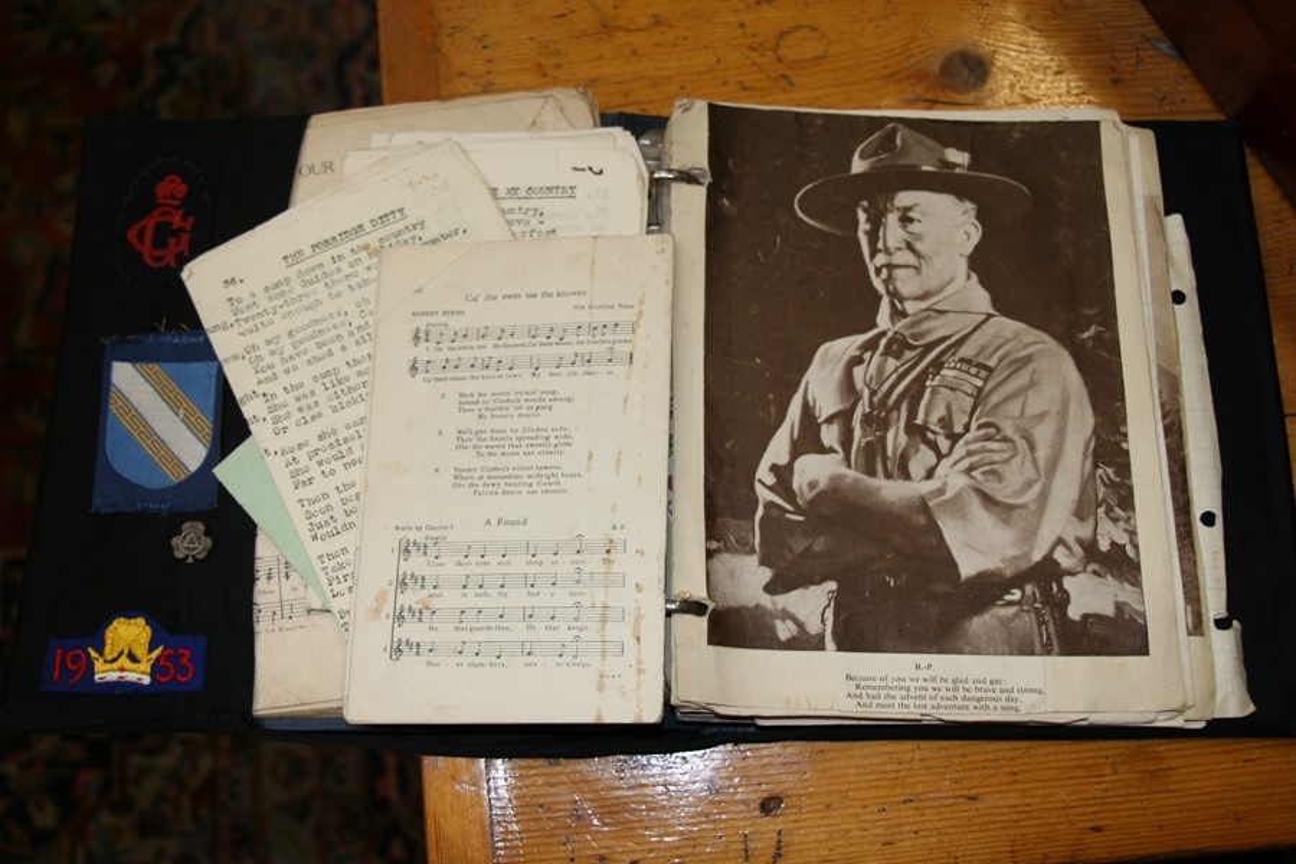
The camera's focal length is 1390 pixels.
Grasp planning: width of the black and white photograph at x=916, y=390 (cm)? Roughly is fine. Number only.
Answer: 15
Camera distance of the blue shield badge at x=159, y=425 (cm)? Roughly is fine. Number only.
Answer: 50
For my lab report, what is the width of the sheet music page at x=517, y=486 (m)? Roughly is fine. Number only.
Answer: 0.10
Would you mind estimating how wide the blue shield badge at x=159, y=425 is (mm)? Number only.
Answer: 42
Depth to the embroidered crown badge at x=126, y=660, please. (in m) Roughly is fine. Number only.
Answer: 0.48
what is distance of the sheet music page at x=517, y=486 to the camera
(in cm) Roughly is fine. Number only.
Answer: 46
